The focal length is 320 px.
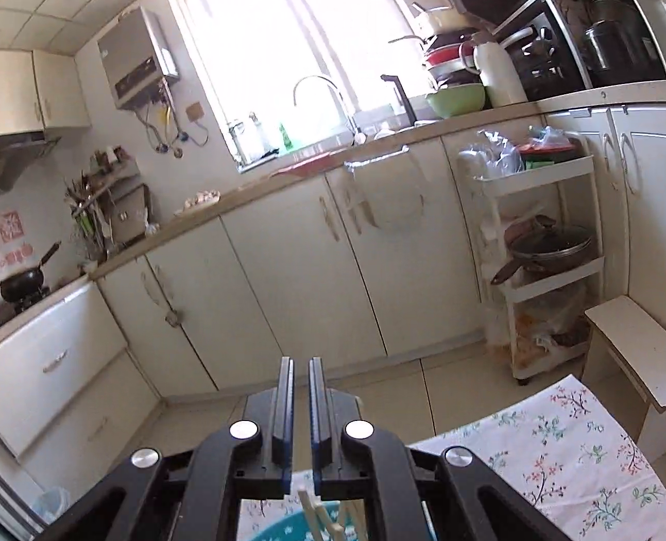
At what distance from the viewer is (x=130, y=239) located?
1391 millimetres

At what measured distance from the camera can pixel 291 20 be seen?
3.935ft

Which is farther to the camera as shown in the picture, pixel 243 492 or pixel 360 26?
pixel 360 26

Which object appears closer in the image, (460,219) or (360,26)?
(460,219)

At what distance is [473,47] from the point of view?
2.652 feet

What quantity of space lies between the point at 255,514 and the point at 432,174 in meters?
0.910

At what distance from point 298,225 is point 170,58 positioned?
3.980 ft

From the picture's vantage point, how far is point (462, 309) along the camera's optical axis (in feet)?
3.335

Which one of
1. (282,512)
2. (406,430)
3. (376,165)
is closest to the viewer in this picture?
(282,512)

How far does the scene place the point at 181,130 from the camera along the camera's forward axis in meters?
1.371

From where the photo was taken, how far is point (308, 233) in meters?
0.978

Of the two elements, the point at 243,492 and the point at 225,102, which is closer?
the point at 243,492

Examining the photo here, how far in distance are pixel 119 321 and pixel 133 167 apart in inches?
33.36

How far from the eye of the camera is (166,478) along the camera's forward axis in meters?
0.058

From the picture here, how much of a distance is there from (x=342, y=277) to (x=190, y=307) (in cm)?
58.3

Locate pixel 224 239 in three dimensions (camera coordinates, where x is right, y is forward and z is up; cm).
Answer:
(-35.8, 100.7, 10.7)

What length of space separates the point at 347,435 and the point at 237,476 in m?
0.031

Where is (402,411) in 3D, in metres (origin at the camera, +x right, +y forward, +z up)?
(0.228, 0.922, -0.445)

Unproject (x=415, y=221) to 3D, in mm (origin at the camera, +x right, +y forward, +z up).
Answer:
(251, 932, 149)

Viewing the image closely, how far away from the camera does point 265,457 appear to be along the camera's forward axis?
2.81 inches

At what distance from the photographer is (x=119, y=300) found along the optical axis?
111.8 centimetres

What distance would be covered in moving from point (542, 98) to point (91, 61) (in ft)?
7.802

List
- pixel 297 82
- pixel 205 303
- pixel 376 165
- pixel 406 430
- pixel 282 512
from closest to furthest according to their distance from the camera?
pixel 282 512 → pixel 376 165 → pixel 406 430 → pixel 205 303 → pixel 297 82
